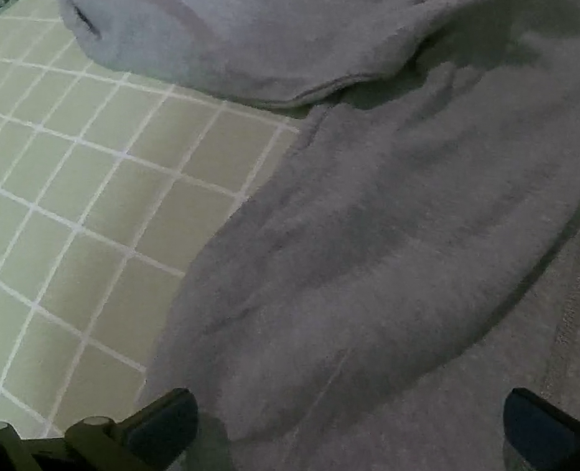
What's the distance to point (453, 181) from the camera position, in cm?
20.9 cm, roughly.
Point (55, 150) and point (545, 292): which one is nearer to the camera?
The nearer one is point (545, 292).
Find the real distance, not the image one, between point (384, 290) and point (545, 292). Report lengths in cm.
~7.5 cm
